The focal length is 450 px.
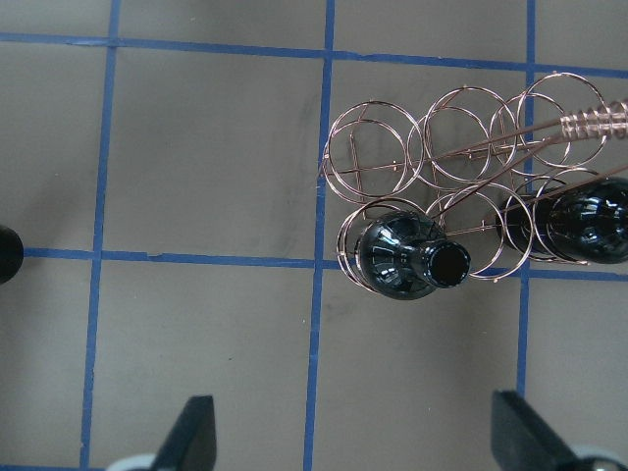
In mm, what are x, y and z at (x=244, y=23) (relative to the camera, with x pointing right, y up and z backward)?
(-85, 238, -513)

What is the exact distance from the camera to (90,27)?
0.505 m

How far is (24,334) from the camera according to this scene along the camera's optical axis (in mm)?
494

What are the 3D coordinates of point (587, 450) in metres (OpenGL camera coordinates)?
(0.308, -0.252, -0.518)

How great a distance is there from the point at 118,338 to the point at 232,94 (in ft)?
0.979

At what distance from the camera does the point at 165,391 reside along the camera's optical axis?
0.499m

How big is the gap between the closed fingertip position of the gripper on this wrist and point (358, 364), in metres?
0.362

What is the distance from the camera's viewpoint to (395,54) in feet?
1.709

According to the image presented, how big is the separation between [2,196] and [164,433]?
316 millimetres

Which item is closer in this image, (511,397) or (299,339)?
(511,397)

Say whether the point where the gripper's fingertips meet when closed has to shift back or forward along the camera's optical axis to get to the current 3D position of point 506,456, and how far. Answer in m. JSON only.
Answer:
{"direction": "back", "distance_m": 0.026}

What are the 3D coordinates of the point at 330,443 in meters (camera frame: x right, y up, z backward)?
(0.012, -0.235, -0.506)

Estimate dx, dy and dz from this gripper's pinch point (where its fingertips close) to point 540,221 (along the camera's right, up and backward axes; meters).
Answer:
(0.189, 0.070, -0.251)

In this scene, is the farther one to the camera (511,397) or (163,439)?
(163,439)

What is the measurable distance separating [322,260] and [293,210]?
0.213 feet

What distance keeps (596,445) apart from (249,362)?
410 millimetres

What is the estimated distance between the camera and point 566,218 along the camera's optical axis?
37.8cm

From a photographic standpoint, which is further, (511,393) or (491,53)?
(491,53)

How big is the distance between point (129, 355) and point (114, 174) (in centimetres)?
20.1

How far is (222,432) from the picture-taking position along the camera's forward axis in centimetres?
50.1

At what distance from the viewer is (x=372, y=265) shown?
34.7 cm

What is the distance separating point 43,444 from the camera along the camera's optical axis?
1.615 feet

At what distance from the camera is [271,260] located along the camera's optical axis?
0.508 meters

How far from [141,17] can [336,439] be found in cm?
52.1

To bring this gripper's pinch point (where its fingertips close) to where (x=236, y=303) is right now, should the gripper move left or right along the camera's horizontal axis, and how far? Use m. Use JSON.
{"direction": "left", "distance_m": 0.103}
